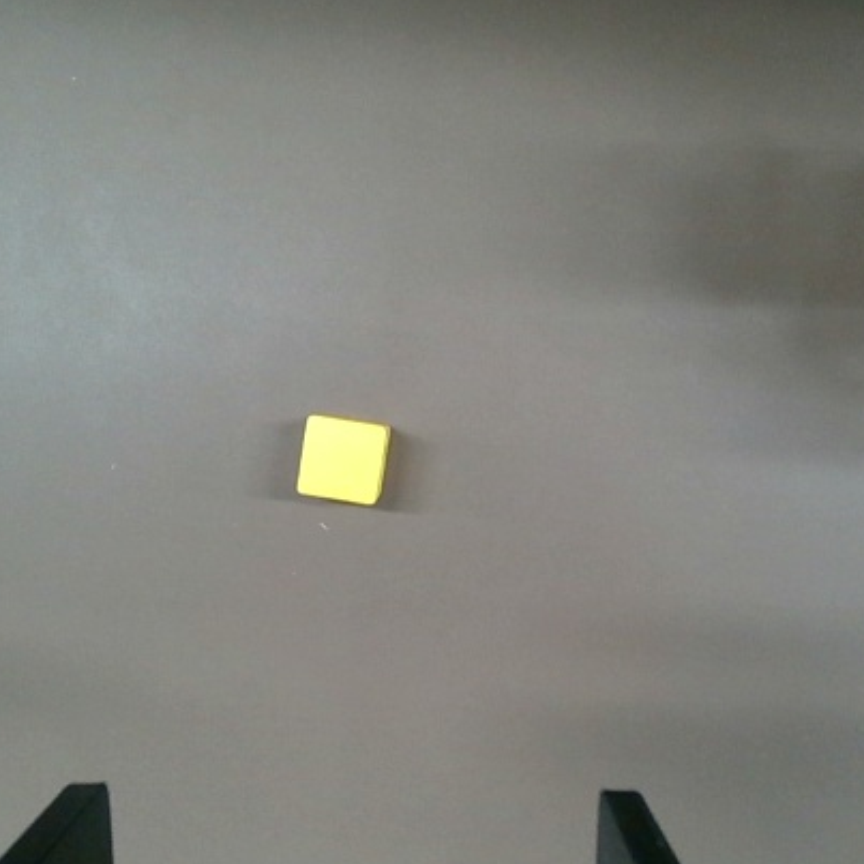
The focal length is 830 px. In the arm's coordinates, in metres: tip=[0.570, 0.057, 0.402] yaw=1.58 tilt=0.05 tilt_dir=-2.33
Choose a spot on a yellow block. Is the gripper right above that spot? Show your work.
Yellow block: at (341, 464)
Going straight down, the gripper lands at: (416, 546)
Gap right in the image ≈ -0.043 m
Gap up in the image ≈ 0.059 m
Image right, in the arm's axes = (cos(yaw), sin(yaw)) = (cos(1.58), sin(1.58)) = (-0.009, 1.000)
Image up, in the arm's axes = (-sin(yaw), cos(yaw)) = (-1.000, -0.009)
Move = gap right * image right + gap up * image up = -0.043 * (-0.009, 1.000) + 0.059 * (-1.000, -0.009) = (-0.059, -0.044) m
Target = tip + move = (0.570, 0.057) + (-0.059, -0.044) = (0.511, 0.013) m
Distance to move = sqrt((-0.059)^2 + (-0.044)^2) = 0.074 m
Lined up (within 0.02 m)? 0.074 >= 0.02, so no
